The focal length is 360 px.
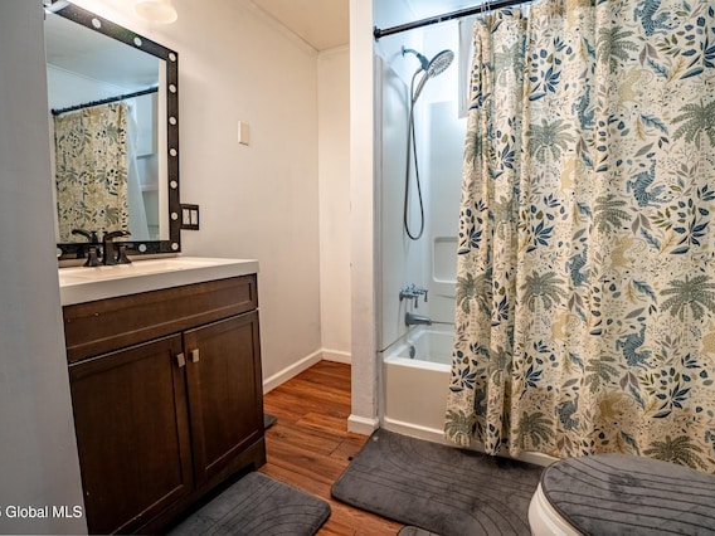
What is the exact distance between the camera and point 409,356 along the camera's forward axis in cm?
222

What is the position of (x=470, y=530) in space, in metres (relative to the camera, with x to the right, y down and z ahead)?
(0.41, 0.95, 1.31)

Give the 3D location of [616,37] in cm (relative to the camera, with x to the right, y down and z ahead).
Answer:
(100, -89, 139)

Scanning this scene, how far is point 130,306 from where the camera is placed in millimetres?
1138

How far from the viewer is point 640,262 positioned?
143 centimetres

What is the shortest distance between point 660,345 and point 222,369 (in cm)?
173

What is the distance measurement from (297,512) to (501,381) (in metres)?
1.01

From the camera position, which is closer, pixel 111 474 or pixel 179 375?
pixel 111 474

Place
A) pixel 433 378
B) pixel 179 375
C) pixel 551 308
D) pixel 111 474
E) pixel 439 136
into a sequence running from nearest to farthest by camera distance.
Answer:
pixel 111 474, pixel 179 375, pixel 551 308, pixel 433 378, pixel 439 136

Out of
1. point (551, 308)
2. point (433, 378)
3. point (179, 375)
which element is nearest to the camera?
point (179, 375)

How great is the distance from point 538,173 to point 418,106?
1.16 metres

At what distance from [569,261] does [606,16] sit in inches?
36.7

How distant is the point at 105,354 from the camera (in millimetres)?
1073

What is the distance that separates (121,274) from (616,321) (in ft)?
6.10

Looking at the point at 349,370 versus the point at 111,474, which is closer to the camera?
the point at 111,474

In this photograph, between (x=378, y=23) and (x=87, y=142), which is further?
(x=378, y=23)

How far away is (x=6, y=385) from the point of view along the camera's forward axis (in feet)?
1.93

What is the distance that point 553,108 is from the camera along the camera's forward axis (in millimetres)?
1505

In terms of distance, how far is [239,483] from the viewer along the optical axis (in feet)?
5.08

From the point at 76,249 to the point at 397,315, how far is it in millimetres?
1589

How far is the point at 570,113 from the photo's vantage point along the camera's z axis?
4.78ft

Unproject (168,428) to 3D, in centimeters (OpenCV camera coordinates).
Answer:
(-66, 56, 126)

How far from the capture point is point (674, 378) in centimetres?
140
